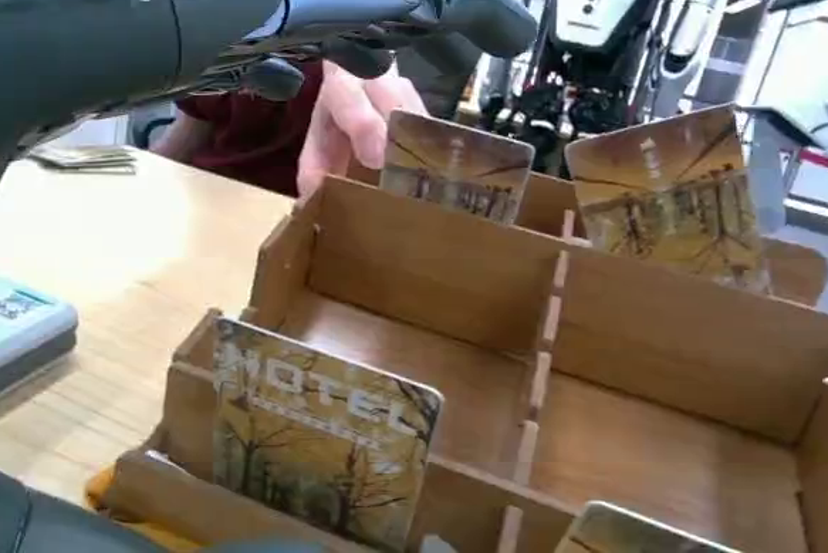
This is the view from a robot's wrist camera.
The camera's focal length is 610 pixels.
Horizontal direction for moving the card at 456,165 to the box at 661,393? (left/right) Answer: right
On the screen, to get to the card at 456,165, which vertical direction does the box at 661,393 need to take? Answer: up
